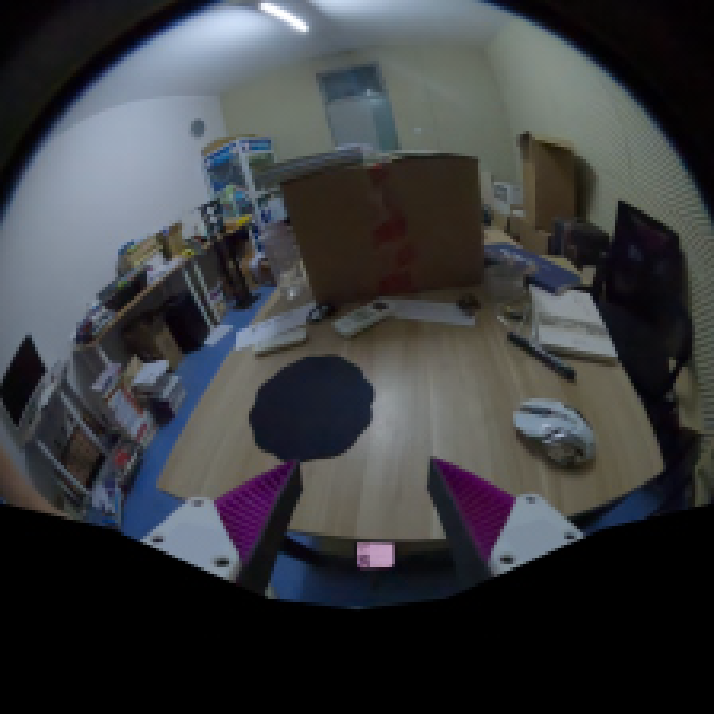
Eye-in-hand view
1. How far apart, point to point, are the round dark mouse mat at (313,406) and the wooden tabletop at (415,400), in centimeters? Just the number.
15.2
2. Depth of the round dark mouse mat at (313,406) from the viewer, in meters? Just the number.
0.416
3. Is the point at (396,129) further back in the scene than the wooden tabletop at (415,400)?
Yes
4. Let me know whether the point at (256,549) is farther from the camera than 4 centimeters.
Yes
